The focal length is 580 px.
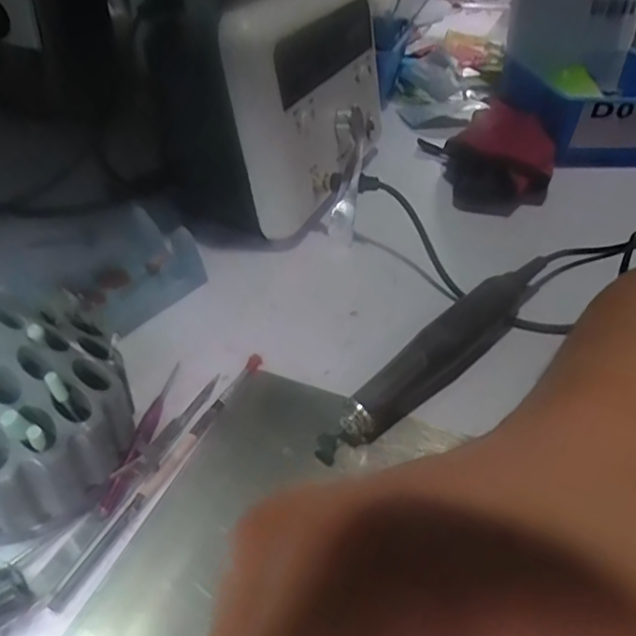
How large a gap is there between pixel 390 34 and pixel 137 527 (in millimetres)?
669

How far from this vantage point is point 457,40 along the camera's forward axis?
35.10 inches

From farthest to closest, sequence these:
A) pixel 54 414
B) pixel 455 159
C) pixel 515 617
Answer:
pixel 455 159 → pixel 54 414 → pixel 515 617

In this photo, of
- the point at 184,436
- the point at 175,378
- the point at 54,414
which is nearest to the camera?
the point at 54,414

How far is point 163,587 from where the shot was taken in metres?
0.23

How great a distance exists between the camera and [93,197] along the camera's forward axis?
45.8 centimetres

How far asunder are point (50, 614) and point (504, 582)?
214 mm

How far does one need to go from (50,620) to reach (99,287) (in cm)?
20.8

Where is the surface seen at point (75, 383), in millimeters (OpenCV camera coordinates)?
(-102, 27, 245)

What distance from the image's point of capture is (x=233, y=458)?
0.28 metres

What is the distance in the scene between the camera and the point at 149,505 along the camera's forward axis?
26.1 centimetres

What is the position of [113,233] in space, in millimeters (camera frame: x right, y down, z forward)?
(-147, -61, 418)

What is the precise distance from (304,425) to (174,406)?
7.0cm

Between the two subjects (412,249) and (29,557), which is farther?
(412,249)

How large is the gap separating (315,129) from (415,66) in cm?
38.6

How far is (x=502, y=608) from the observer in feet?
0.24

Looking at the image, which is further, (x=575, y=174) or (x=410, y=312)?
(x=575, y=174)

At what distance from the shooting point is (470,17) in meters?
1.18

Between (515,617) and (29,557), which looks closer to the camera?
(515,617)

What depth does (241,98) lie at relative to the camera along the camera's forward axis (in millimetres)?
373

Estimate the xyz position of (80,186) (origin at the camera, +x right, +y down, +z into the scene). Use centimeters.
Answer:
(-19.0, -10.5, 46.7)

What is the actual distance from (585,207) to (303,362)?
419 mm

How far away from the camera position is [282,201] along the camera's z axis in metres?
0.42
